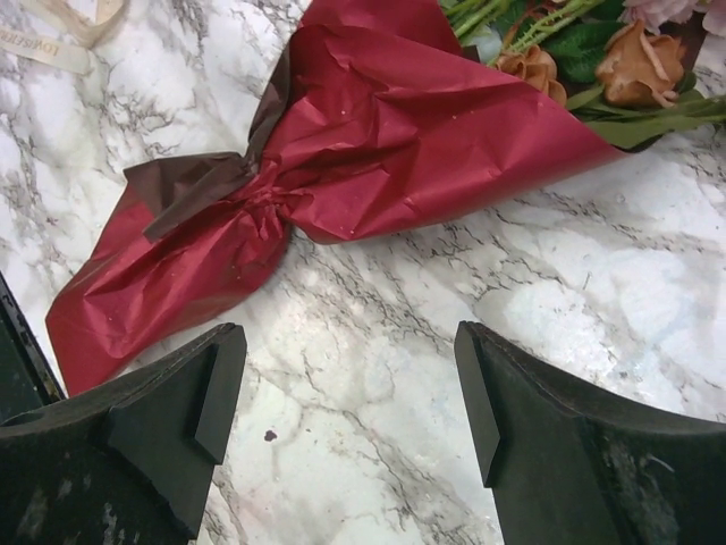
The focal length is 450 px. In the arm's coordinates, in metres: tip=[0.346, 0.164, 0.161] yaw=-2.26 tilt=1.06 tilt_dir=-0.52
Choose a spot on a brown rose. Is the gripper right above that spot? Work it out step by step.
Brown rose: pixel (641, 68)
Spot straight below the gripper: (425, 340)
Error right in the image ≈ 0.125 m
Error up in the image ≈ 0.134 m
Image right, in the arm's axes = (cos(yaw), sin(yaw)) = (cos(-2.26), sin(-2.26)) = (-0.636, -0.772)
Image up, in the arm's axes = (-sin(yaw), cos(yaw)) = (0.772, -0.636)
Move = error right * image right + error up * image up = 0.125 * (-0.636, -0.772) + 0.134 * (0.772, -0.636) = (0.024, -0.182) m
New position = tip + move = (0.346, 0.164) + (0.024, -0.182) = (0.370, -0.018) m
Length of the move = sqrt(0.024^2 + (-0.182)^2) = 0.184 m
Lined up (within 0.02 m)? 0.184 >= 0.02, so no
